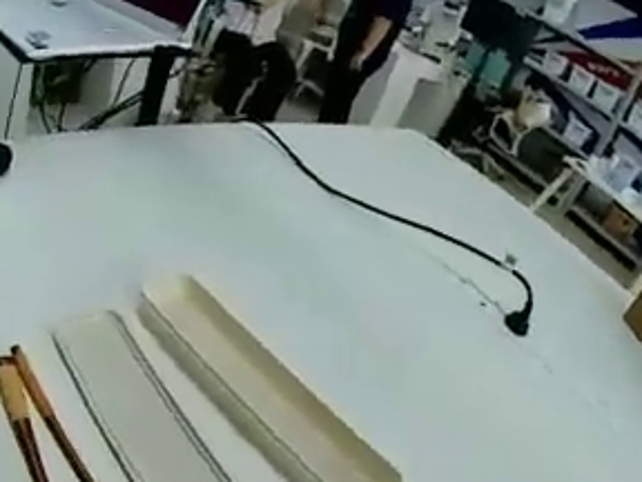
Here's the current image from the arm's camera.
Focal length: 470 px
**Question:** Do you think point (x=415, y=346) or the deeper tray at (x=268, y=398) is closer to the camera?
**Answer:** deeper tray at (x=268, y=398)

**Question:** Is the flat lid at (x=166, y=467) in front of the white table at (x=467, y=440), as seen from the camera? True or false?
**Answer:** true

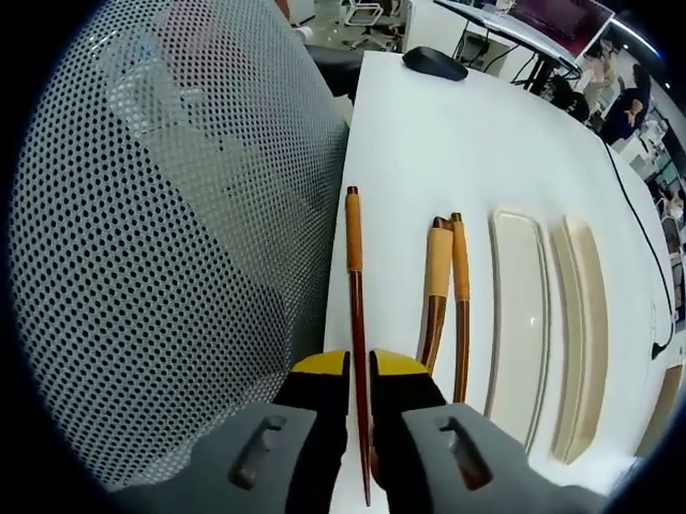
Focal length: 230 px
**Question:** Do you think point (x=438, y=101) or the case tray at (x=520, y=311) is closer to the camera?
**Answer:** case tray at (x=520, y=311)

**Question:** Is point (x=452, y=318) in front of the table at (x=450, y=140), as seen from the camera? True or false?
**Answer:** true

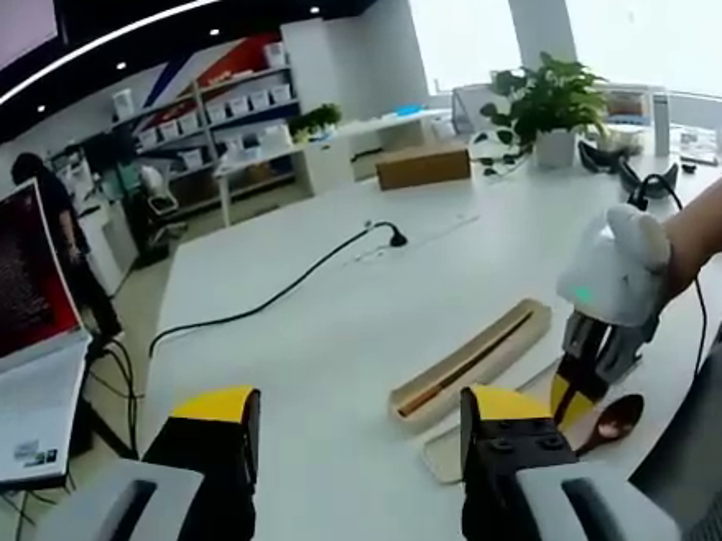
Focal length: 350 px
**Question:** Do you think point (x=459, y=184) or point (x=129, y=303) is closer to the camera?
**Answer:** point (x=459, y=184)

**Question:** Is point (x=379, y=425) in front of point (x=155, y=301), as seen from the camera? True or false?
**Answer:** true

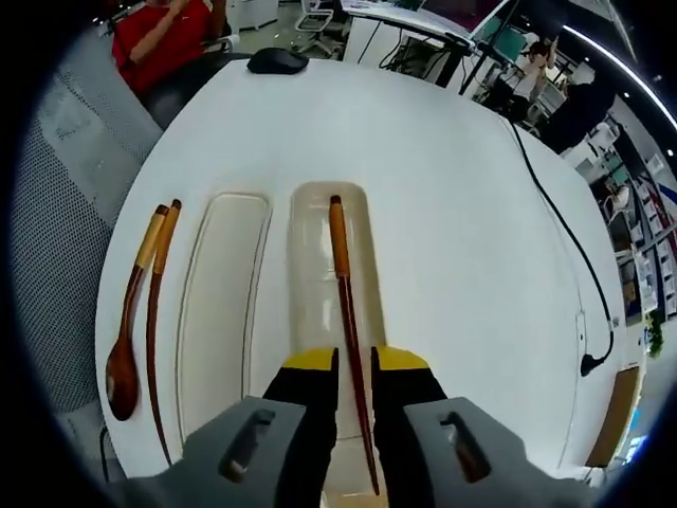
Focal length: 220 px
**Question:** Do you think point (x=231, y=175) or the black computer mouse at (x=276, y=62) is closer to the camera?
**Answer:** point (x=231, y=175)

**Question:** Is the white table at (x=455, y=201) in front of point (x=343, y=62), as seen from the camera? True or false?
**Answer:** true

